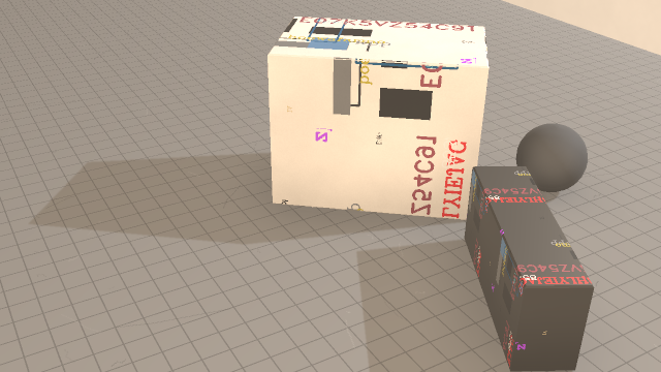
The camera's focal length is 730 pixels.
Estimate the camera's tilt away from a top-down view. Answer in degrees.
61
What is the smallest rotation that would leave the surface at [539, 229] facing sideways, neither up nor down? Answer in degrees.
90
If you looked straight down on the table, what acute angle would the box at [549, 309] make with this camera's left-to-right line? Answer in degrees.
88
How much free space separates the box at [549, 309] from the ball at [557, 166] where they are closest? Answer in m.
0.05
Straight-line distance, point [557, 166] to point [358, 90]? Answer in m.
0.13
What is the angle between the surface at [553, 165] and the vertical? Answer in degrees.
13
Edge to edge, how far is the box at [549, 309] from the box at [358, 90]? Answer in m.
0.02
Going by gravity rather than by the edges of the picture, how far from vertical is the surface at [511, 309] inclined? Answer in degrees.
0
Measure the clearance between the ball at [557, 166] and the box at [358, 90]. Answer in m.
0.03
